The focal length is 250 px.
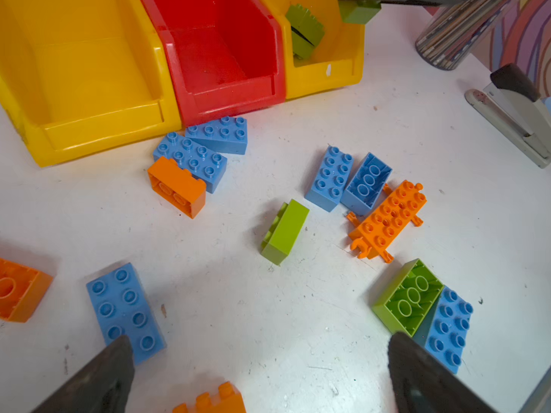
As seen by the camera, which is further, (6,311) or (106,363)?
(6,311)

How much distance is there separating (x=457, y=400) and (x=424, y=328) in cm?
19.9

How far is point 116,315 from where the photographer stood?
0.17m

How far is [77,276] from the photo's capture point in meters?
0.19

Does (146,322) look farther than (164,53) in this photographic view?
No

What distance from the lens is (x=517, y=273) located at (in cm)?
31.3

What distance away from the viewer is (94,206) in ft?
0.70

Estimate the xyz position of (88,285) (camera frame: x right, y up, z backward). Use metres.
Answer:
(-0.136, -0.053, -0.174)

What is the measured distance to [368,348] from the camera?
230 millimetres

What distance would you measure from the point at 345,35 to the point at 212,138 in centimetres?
22.6

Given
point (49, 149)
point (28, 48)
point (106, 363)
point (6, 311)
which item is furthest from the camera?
point (28, 48)

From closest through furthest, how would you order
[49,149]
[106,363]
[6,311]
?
[106,363]
[6,311]
[49,149]

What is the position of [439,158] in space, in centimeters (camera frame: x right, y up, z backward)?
(22.0, 6.0, -36.4)

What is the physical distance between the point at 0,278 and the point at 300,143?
0.945ft

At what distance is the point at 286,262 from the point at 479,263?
226 millimetres

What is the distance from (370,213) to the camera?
289 mm

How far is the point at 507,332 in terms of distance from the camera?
0.903 feet

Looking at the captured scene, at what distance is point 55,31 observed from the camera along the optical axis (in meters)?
0.26

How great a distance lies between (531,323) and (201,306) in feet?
1.11

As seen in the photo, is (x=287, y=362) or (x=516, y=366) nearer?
(x=287, y=362)

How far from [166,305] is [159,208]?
8.1cm

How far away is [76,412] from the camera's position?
0.07 meters

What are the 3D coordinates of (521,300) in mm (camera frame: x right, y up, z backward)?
(264, -95, -298)
